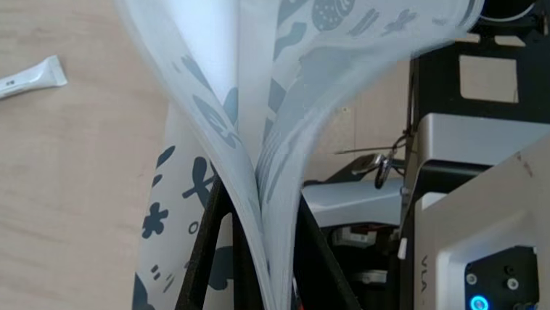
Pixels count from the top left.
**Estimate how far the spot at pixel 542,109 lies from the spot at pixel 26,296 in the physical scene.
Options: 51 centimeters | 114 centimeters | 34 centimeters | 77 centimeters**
51 centimeters

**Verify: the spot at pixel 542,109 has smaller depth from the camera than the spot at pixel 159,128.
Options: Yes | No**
No

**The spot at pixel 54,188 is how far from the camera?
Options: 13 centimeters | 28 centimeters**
28 centimeters

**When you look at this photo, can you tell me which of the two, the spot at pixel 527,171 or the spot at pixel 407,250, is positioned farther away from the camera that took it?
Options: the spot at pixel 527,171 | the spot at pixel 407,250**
the spot at pixel 407,250

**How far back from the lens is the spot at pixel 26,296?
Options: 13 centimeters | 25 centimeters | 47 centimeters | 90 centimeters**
25 centimeters

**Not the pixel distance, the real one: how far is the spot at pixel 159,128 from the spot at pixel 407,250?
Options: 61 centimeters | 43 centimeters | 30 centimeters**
30 centimeters

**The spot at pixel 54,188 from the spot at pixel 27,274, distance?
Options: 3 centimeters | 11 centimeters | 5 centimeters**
5 centimeters

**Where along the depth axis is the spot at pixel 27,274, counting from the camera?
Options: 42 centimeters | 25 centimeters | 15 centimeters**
25 centimeters

